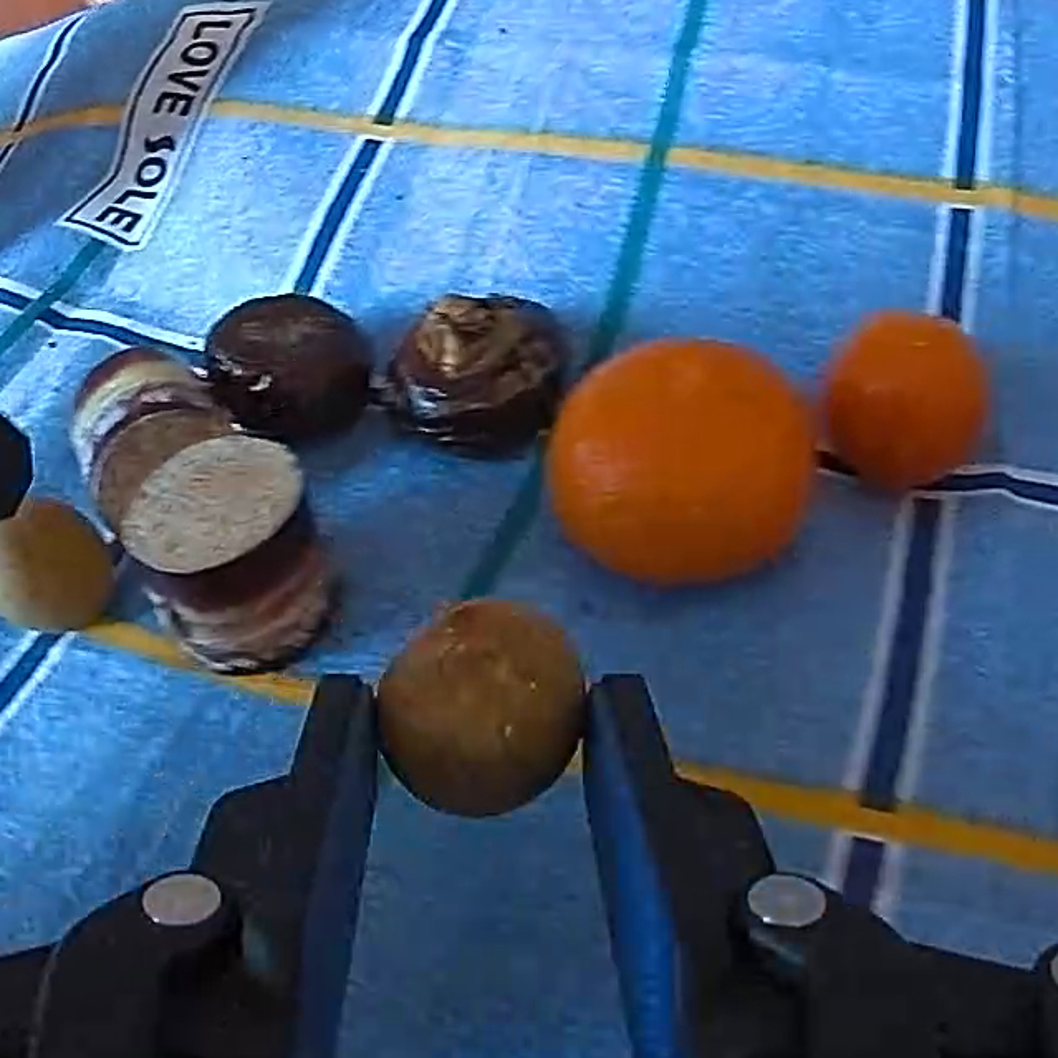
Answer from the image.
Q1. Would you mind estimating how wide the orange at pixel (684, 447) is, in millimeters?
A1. about 45 mm

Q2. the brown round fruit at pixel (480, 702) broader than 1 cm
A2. yes

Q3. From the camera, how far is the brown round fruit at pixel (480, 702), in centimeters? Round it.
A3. about 11 cm

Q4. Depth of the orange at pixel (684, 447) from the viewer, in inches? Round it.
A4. about 6 in

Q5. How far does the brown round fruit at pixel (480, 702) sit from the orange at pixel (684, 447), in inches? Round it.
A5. about 3 in

